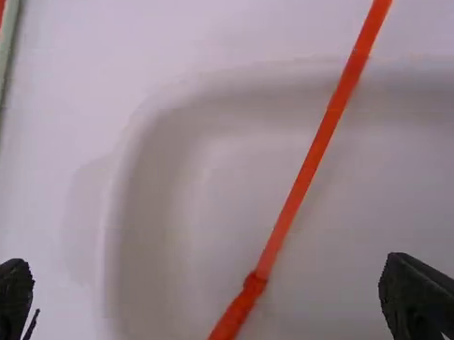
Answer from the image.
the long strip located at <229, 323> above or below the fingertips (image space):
Below.
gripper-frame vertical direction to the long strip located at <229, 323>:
Down.
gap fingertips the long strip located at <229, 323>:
92 millimeters.
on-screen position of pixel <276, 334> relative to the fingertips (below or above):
Below.
